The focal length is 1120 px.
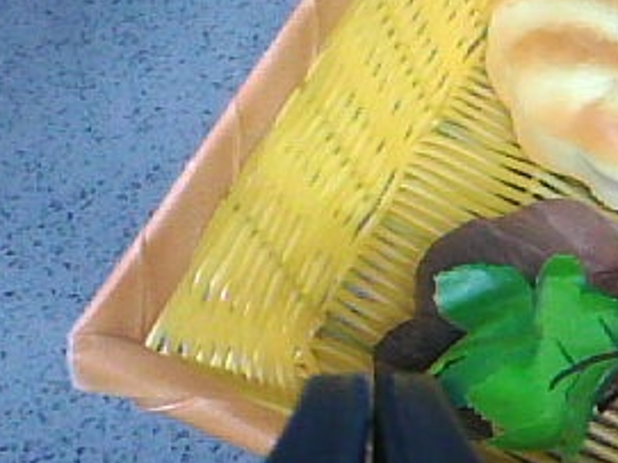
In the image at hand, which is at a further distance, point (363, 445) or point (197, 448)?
point (197, 448)

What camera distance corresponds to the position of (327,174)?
30.7 cm

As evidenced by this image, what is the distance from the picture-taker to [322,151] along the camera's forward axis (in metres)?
0.302

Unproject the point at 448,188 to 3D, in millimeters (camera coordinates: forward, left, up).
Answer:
(339, -42, 13)

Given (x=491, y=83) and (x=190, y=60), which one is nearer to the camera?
(x=491, y=83)

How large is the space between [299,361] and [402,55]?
0.097 metres

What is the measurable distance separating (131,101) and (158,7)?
1.70 inches

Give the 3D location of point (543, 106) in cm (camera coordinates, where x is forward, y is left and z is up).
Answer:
(32.9, -7.0, 3.7)

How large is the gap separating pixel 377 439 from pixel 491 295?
180 millimetres

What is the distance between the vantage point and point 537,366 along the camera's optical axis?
241mm

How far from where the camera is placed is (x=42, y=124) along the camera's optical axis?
37.3cm

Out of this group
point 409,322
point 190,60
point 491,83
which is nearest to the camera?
point 409,322

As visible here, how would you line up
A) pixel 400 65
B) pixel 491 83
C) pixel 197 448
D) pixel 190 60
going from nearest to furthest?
pixel 197 448
pixel 400 65
pixel 491 83
pixel 190 60

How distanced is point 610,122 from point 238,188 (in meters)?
0.117

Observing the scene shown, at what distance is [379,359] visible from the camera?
285 millimetres

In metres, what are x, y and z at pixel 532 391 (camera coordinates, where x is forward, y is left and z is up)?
(0.240, -0.048, -0.034)

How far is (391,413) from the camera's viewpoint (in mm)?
103

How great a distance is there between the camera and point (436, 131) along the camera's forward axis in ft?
1.151

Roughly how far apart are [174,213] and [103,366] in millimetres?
41

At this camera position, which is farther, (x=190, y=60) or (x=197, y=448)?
(x=190, y=60)

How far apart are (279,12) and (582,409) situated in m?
0.197

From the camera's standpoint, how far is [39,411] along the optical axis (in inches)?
12.50

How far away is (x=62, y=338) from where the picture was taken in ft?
1.081
